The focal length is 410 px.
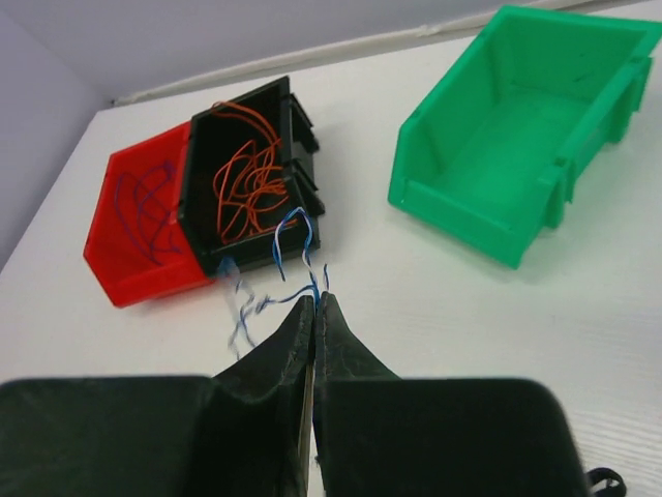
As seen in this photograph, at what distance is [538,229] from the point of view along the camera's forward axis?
0.915 feet

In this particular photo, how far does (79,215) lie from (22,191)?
15.6 cm

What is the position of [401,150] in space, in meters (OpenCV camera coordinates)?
(0.054, -0.079, 0.319)

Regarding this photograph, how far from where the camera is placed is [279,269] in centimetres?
39.9

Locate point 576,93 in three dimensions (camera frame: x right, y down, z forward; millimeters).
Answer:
(202, -130, 335)

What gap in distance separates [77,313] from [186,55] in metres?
0.417

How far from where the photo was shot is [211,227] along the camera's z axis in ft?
1.334

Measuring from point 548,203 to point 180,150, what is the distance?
385mm

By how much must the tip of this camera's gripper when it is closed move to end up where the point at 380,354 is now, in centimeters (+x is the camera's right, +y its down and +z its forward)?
(4.2, 6.1, 17.0)

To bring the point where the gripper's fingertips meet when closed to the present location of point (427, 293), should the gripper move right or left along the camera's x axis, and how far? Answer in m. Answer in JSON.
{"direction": "right", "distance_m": 0.081}

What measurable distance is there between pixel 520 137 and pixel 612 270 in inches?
5.43

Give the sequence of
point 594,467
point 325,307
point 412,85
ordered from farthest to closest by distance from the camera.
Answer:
point 412,85 > point 594,467 > point 325,307

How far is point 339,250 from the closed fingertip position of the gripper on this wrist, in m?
0.234

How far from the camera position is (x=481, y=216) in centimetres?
28.8

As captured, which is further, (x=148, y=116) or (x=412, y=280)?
(x=148, y=116)

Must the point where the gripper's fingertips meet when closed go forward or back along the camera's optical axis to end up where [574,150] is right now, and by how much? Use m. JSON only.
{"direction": "forward", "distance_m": 0.098}

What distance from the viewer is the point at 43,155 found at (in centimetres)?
69.3

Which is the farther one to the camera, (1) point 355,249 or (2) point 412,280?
(1) point 355,249

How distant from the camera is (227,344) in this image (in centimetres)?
38.4

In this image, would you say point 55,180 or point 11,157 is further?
point 55,180

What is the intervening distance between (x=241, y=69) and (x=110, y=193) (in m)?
0.289

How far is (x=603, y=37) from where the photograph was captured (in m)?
0.285

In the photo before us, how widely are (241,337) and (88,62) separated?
625 mm

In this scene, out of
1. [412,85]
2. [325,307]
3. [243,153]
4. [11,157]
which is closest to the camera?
[325,307]

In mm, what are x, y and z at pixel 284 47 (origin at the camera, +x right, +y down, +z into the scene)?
(-68, -290, 578)

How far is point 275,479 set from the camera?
0.198ft

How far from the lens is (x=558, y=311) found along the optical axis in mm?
281
